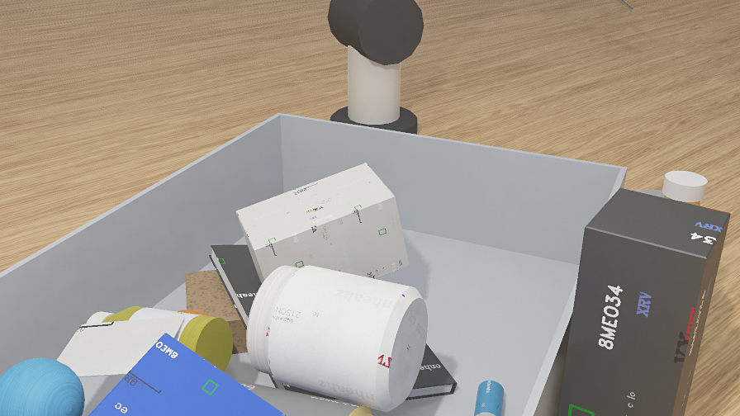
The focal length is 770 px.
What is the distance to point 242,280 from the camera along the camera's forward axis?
0.678 m

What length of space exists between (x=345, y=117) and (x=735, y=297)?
1.977 ft

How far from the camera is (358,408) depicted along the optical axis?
0.489 m

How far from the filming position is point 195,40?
1.740 meters

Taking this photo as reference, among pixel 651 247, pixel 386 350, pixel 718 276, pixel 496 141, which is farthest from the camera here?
pixel 496 141

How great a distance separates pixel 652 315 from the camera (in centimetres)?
45.0

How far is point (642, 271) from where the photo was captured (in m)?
0.443

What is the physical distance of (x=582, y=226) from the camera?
0.808 meters

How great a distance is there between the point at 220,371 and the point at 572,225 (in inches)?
18.97

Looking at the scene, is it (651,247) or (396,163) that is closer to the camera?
(651,247)

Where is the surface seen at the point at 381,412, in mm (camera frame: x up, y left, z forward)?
(-162, -9, 613)

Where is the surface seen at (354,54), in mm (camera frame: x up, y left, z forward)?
(220, 22, 1101)

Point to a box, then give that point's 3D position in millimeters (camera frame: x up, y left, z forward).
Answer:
(328, 227), at (-15, 33, 613)

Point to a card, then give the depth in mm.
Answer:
[115, 345], 537 mm

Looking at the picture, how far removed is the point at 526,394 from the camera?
2.080ft

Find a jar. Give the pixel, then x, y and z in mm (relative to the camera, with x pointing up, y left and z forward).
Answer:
(339, 334), at (-79, 19, 484)

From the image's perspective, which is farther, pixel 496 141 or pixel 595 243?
pixel 496 141

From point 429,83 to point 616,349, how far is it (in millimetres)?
1027

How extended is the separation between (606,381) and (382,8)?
2.260 ft

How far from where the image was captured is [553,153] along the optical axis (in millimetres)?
1130
